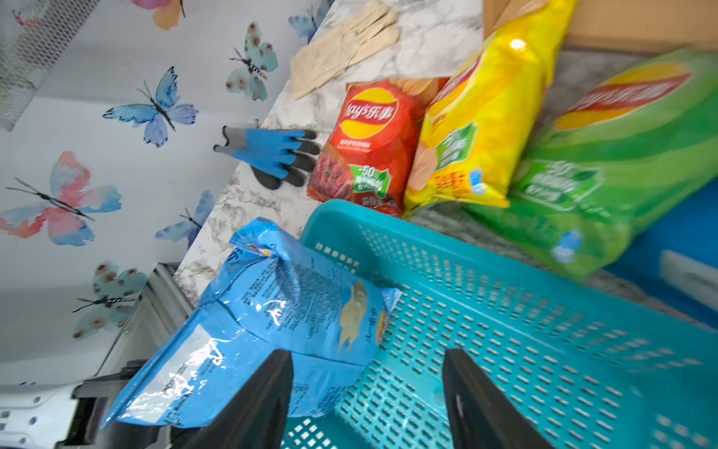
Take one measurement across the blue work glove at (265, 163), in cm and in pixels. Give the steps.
Actual span ≈ 10.9 cm
Endpoints: (264, 186), (267, 129)
Apparent span = √((267 − 264)² + (186 − 129)²) = 57 px
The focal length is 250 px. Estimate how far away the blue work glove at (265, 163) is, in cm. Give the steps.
Depth = focal length × actual span ÷ apparent span = 250 × 10.9 ÷ 57 = 47.8 cm
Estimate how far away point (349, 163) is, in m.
0.323
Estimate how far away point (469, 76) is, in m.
0.242
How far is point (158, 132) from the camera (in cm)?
48.2
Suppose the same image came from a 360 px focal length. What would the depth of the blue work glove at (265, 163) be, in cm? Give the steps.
Depth = focal length × actual span ÷ apparent span = 360 × 10.9 ÷ 57 = 68.8 cm
